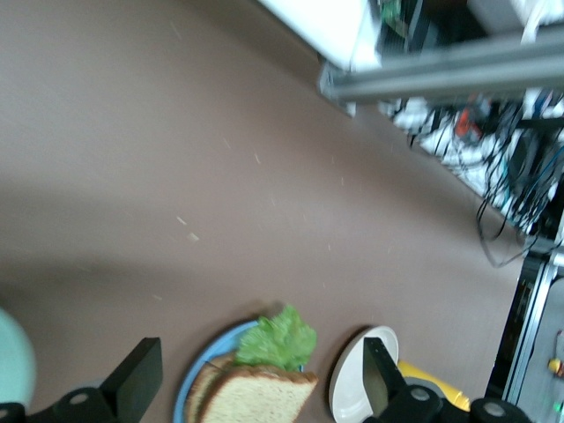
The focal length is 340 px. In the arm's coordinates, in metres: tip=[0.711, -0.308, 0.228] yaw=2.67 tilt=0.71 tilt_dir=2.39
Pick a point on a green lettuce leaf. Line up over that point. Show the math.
Green lettuce leaf: at (283, 343)
Spot straight below the gripper: (124, 231)
Error right in the picture ≈ 0.173 m
Error up in the picture ≈ -0.195 m
Picture right, in the arm's axes = (cos(yaw), sin(yaw)) = (cos(2.67), sin(2.67)) = (-0.891, 0.454)
Picture up, in the arm's axes = (-sin(yaw), cos(yaw)) = (-0.454, -0.891)
Move = error right × picture right + error up × picture up = 0.173 × (-0.891, 0.454) + (-0.195) × (-0.454, -0.891) = (-0.066, 0.252) m
New position = tip + move = (0.711, -0.308) + (-0.066, 0.252) = (0.645, -0.056) m
Distance to move = √((-0.066)² + 0.252²) = 0.260 m
Lined up before the move (within 0.02 m)? 0.260 ≥ 0.02, so no
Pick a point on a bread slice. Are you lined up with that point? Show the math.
Bread slice: at (261, 394)
Spot straight below the gripper: (124, 231)
Error right in the picture ≈ 0.121 m
Error up in the picture ≈ -0.238 m
Picture right, in the arm's axes = (cos(yaw), sin(yaw)) = (cos(2.67), sin(2.67)) = (-0.891, 0.454)
Picture up, in the arm's axes = (-sin(yaw), cos(yaw)) = (-0.454, -0.891)
Move = error right × picture right + error up × picture up = 0.121 × (-0.891, 0.454) + (-0.238) × (-0.454, -0.891) = (0.000, 0.267) m
New position = tip + move = (0.711, -0.308) + (0.000, 0.267) = (0.711, -0.041) m
Distance to move = √(0.000² + 0.267²) = 0.267 m
Lined up (within 0.02 m)? 0.267 ≥ 0.02, so no
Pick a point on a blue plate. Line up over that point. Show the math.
Blue plate: at (226, 343)
Spot straight below the gripper: (124, 231)
Error right in the picture ≈ 0.097 m
Error up in the picture ≈ -0.170 m
Picture right, in the arm's axes = (cos(yaw), sin(yaw)) = (cos(2.67), sin(2.67)) = (-0.891, 0.454)
Picture up, in the arm's axes = (-sin(yaw), cos(yaw)) = (-0.454, -0.891)
Move = error right × picture right + error up × picture up = 0.097 × (-0.891, 0.454) + (-0.170) × (-0.454, -0.891) = (-0.009, 0.196) m
New position = tip + move = (0.711, -0.308) + (-0.009, 0.196) = (0.702, -0.112) m
Distance to move = √((-0.009)² + 0.196²) = 0.196 m
Lined up before the move (within 0.02 m)? 0.196 ≥ 0.02, so no
